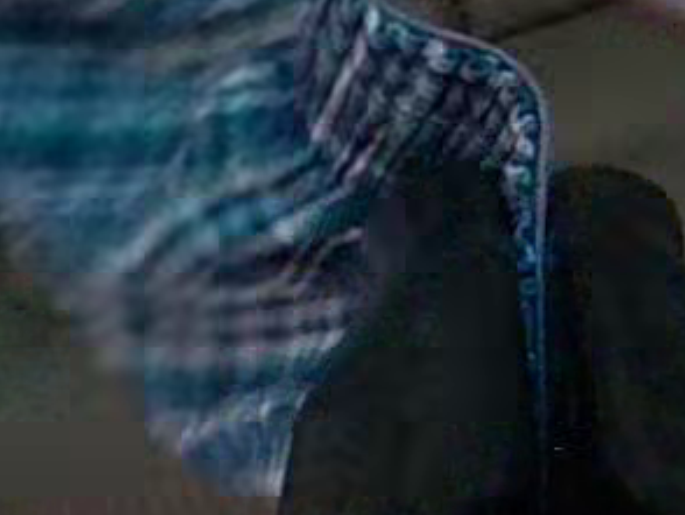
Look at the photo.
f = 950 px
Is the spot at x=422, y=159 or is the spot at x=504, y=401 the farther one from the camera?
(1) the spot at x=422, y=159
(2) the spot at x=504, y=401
1
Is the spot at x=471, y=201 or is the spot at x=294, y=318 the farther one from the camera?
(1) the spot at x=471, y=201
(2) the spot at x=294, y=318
2
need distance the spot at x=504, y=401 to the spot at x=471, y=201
0.022 m
